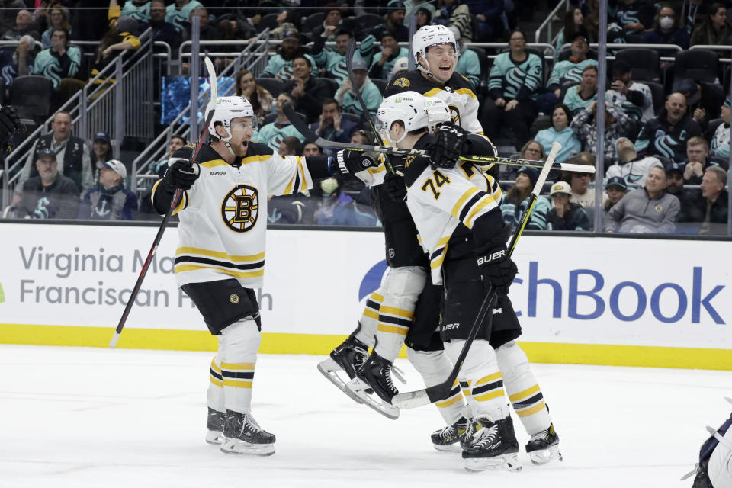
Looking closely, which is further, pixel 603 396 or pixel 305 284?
pixel 305 284

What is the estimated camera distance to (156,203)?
26.3ft

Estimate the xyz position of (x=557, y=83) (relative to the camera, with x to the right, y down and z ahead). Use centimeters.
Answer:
(127, -106, 1435)

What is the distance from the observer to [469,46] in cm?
1501

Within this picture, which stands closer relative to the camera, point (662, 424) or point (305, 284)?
point (662, 424)

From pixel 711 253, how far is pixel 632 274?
0.50 meters

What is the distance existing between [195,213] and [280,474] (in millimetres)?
1359

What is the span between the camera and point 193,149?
8.35 m

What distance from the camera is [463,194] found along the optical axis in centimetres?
730

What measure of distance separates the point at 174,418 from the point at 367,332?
47.9 inches

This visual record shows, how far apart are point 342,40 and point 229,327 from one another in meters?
6.36

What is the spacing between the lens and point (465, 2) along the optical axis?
52.2ft

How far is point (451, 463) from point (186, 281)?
4.16 feet

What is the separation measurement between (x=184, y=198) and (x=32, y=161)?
6.69m

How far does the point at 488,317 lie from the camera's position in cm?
742

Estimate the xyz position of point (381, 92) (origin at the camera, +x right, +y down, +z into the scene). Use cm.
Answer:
(10, -99, 1410)

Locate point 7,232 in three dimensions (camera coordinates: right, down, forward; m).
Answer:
(-2.43, -0.08, 14.66)

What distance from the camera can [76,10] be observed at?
15.7 meters

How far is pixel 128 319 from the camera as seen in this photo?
14383 millimetres

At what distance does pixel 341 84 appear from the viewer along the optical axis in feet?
46.5

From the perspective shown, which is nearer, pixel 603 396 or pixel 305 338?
pixel 603 396
